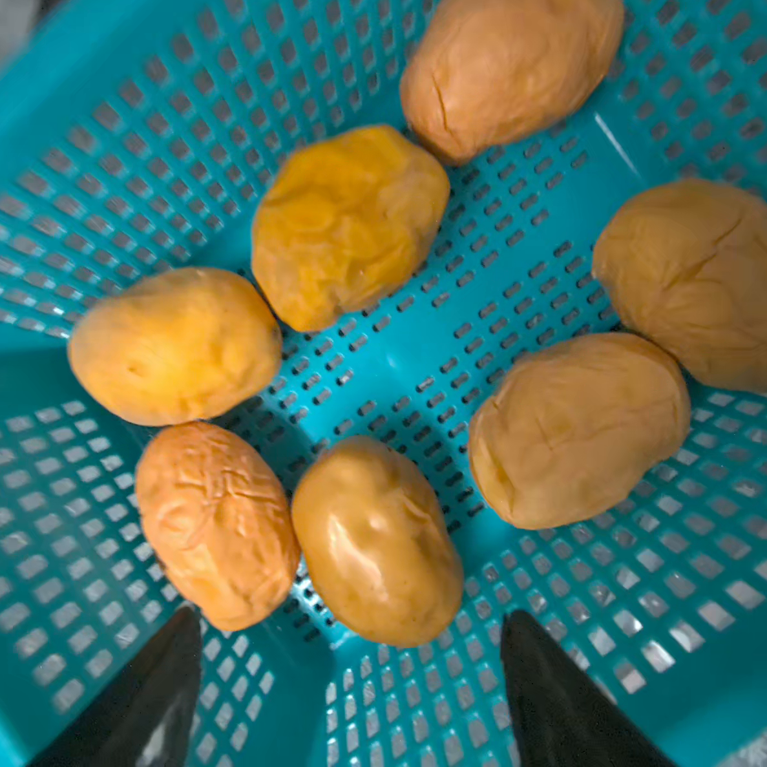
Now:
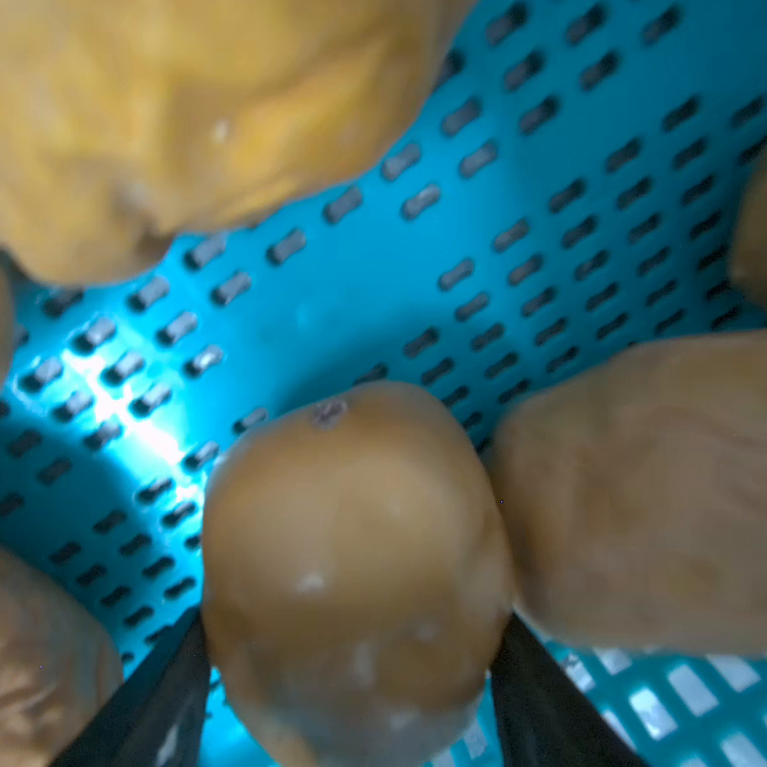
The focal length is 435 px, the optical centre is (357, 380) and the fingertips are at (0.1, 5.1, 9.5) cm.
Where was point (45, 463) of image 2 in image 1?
[271, 430]
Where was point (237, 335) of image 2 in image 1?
[360, 365]
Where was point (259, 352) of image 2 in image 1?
[369, 373]
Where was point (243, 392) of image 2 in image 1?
[362, 393]
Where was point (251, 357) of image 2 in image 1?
[366, 375]
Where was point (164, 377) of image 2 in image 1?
[326, 387]
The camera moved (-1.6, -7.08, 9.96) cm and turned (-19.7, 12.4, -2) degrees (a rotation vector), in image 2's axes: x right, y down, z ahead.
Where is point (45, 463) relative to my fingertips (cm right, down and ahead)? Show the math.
Same point in image 1: (271, 430)
Lens distortion: small
Without the rotation = (271, 430) rotated by (19.7, -12.4, 2) degrees = (164, 271)
Shift in y = 271 - 463 = -192 px
Pixels from centre = 271 - 380 = -109 px
Depth = (focal length * move down - pixels from centre * move ahead) / shift = (435 * (-7.08) - (-109) * 9.96) / (-192) = (-3079.8 - (-1085.64)) / (-192) = -1994.16 / (-192) = 10.4 cm
Right of the camera = (x - centre x) * depth / focal length = (45 - 357) * 10.4 / 435 = -7.5 cm
Down from the camera = (y - centre y) * depth / focal length = (463 - 380) * 10.4 / 435 = 2.0 cm
From the fingertips = (right, down, depth) - fingertips = (-7.5, 2.0, 10.4) - (0.1, 5.1, 9.5) = (-7.6, -3.1, 0.9) cm
Between the fingers? no
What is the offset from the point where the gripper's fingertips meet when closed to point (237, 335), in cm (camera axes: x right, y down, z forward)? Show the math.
Same point in image 1: (360, 365)
Lens distortion: small
Without the rotation = (360, 365) rotated by (19.7, -12.4, 2) degrees = (263, 203)
Shift in y = 203 - 335 = -132 px
Pixels from centre = 203 - 380 = -177 px
Depth = (focal length * move down - pixels from centre * move ahead) / shift = (435 * (-7.08) - (-177) * 9.96) / (-132) = (-3079.8 - (-1762.92)) / (-132) = -1316.88 / (-132) = 10.0 cm
Right of the camera = (x - centre x) * depth / focal length = (237 - 357) * 10.0 / 435 = -2.8 cm
Down from the camera = (y - centre y) * depth / focal length = (335 - 380) * 10.0 / 435 = -1.0 cm
From the fingertips = (right, down, depth) - fingertips = (-2.8, -1.0, 10.0) - (0.1, 5.1, 9.5) = (-2.9, -6.1, 0.5) cm
Between the fingers? no
